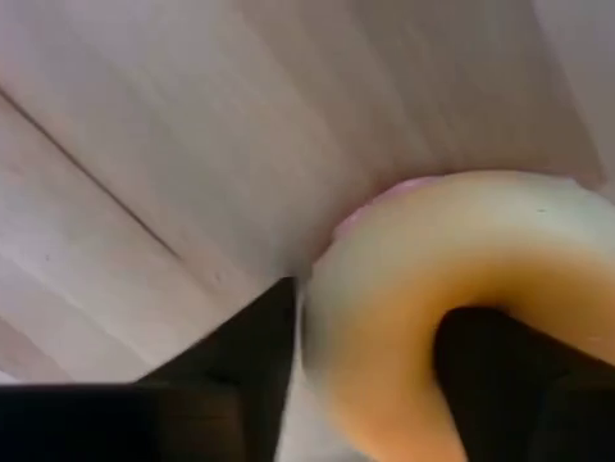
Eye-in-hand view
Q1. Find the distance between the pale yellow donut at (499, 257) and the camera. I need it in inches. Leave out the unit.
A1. 3.0

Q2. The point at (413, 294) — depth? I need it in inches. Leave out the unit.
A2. 3.1

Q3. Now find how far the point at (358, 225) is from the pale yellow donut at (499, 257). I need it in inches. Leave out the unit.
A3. 1.1

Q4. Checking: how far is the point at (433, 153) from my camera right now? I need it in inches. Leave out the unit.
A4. 3.4

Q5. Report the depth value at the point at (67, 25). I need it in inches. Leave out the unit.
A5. 3.2

